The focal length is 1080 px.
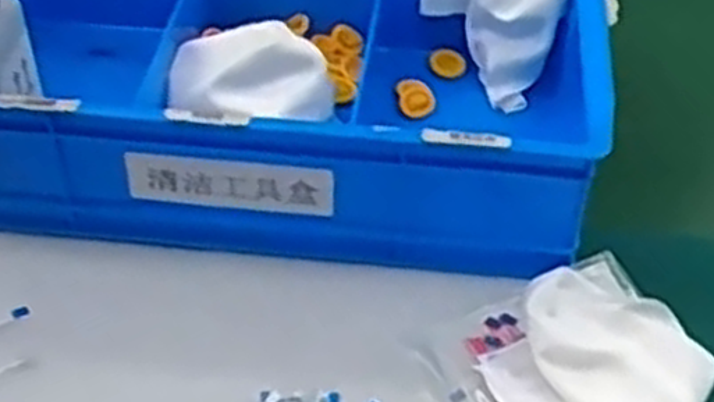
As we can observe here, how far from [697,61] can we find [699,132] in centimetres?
7.2

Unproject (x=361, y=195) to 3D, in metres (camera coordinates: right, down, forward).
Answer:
(0.002, -0.003, 0.526)

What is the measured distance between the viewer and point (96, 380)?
50.8 centimetres

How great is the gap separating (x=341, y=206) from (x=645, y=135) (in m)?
0.521

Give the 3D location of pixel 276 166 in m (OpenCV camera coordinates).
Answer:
(-0.039, -0.017, 0.519)

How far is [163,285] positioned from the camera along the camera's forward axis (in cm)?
55.1

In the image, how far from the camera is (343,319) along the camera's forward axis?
52.2 cm

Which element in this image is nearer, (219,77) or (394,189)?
(394,189)

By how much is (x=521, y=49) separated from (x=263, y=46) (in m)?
0.154

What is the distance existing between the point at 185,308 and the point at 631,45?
1.753 feet

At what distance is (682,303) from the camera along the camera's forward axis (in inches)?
20.00

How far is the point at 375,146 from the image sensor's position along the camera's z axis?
0.501 metres

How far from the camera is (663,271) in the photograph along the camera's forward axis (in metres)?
0.529

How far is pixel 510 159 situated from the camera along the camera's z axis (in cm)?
49.4

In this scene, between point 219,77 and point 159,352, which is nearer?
point 159,352

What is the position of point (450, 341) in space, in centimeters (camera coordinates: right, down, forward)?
(4.3, 6.5, 50.4)

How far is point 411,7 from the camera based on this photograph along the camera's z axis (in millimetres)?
657

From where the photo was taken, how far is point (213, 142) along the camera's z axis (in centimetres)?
51.5

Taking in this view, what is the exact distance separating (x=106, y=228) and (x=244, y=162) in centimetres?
9.8

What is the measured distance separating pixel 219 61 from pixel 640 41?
46.1 cm

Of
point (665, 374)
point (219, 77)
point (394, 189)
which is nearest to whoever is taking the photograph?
point (665, 374)

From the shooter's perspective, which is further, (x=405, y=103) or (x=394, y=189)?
(x=405, y=103)

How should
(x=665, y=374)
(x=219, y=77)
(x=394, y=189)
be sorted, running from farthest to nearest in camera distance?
(x=219, y=77) → (x=394, y=189) → (x=665, y=374)
